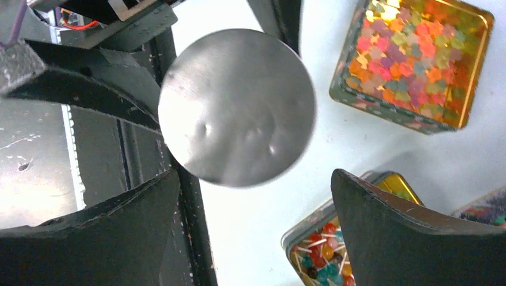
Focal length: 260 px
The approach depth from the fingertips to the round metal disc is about 1.5 centimetres.
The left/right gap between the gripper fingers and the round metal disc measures 0.9 centimetres to the left.
